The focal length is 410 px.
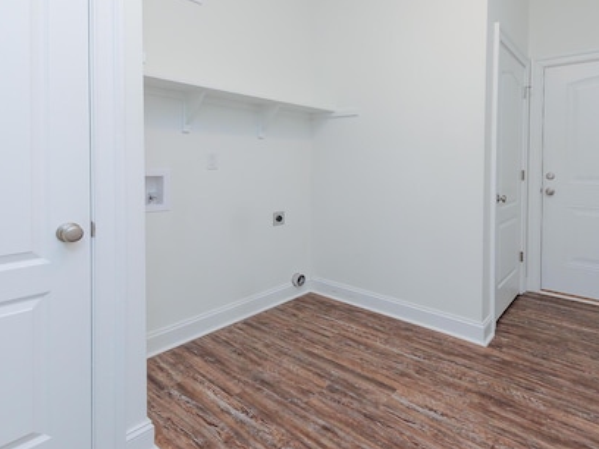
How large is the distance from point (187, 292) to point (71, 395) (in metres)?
1.28

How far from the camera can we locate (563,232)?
3.26 m

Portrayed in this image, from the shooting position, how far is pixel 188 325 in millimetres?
2708

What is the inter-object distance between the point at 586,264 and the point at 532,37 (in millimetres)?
1983

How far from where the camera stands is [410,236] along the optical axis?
2914 mm

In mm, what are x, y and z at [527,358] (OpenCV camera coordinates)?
(1377, 810, 2276)

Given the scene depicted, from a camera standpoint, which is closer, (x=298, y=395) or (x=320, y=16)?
(x=298, y=395)

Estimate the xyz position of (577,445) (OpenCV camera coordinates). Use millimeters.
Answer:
(1147, 912, 1519)

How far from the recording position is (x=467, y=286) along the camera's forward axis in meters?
2.58

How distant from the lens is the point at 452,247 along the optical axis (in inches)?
105

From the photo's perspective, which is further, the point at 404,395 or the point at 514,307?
the point at 514,307

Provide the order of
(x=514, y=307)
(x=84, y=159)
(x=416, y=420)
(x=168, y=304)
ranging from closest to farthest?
(x=84, y=159)
(x=416, y=420)
(x=168, y=304)
(x=514, y=307)

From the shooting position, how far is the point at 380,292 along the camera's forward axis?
10.2 feet

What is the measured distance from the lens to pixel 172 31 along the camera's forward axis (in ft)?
8.44

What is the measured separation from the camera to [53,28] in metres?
1.38

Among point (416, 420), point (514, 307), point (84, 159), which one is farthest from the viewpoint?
point (514, 307)

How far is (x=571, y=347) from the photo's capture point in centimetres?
238

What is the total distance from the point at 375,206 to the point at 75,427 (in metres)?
2.29

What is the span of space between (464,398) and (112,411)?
154cm

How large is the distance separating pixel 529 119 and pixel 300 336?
8.79ft

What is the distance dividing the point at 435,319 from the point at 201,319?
5.23 ft

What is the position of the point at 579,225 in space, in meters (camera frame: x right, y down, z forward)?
(2.36, 0.01, 3.16)
